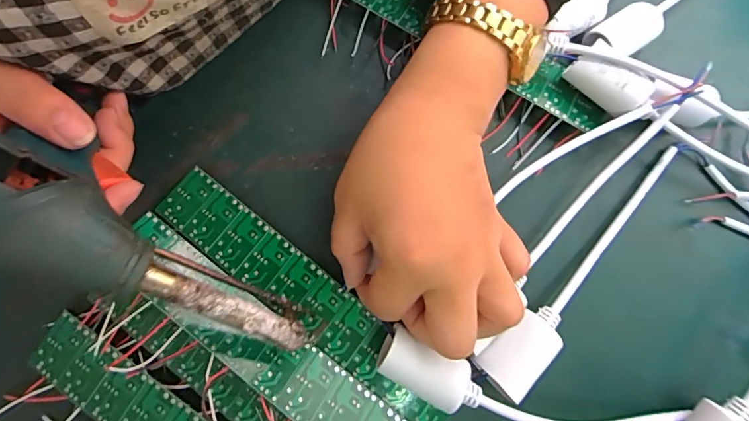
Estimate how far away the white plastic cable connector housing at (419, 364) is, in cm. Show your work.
Edge pixels: (381, 348), (471, 396)
True size: about 5.2 cm
Size in pixels = sqrt((471 - 381)^2 + (396 - 348)^2) = 102 px
Focal length: about 430 px
Depth = focal length * true size / size in pixels = 430 * 5.2 / 102 = 21.9 cm
